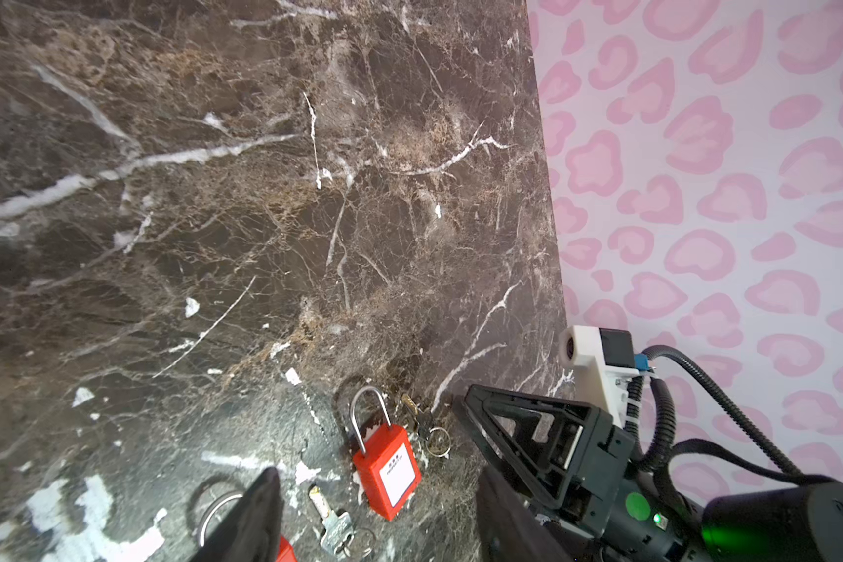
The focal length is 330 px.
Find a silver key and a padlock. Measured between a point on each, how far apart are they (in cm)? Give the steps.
Silver key: at (338, 523), depth ≈ 22.2 cm
Padlock: at (384, 460), depth ≈ 22.5 cm
Offset across the image ≈ 4.9 cm
Depth offset = 22.5 − 22.2 = 0.3 cm
Straight-line distance = √(offset across the image² + depth offset²) = √(4.9² + 0.3²) = 4.9 cm
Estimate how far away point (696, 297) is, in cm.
48.9
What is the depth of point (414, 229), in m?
0.28
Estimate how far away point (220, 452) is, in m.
0.17
